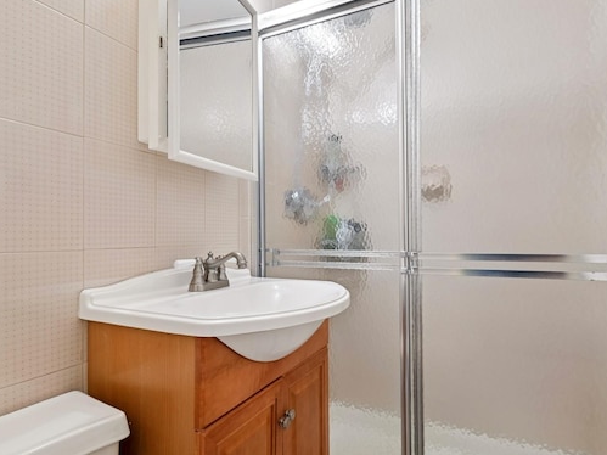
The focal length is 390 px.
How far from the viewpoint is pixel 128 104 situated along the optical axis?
108 cm

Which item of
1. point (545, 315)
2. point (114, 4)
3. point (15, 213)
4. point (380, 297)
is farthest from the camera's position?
point (380, 297)

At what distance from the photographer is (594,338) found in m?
1.21

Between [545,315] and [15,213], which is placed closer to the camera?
[15,213]

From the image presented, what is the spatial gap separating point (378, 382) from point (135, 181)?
112cm

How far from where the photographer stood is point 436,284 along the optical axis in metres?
1.40

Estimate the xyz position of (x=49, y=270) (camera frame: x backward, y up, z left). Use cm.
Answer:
(-88, -10, 58)

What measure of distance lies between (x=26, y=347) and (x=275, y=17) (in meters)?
1.51

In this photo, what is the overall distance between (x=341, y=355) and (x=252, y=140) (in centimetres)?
95

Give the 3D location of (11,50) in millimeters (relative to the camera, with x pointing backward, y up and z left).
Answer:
(-807, 370, 612)

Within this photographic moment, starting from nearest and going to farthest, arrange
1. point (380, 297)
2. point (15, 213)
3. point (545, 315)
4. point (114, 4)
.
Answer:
1. point (15, 213)
2. point (114, 4)
3. point (545, 315)
4. point (380, 297)

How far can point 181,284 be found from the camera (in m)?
1.22

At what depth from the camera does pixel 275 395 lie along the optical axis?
101cm

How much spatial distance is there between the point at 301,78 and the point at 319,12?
26 centimetres

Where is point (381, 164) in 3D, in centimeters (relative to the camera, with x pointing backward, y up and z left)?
(-149, 24, -29)

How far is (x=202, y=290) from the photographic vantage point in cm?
120

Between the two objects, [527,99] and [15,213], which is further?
[527,99]

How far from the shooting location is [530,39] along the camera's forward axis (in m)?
1.27

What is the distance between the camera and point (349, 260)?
1556mm

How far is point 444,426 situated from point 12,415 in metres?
1.29

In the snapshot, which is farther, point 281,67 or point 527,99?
point 281,67

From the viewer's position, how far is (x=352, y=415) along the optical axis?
1.55 meters

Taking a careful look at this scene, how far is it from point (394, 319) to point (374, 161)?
0.60m
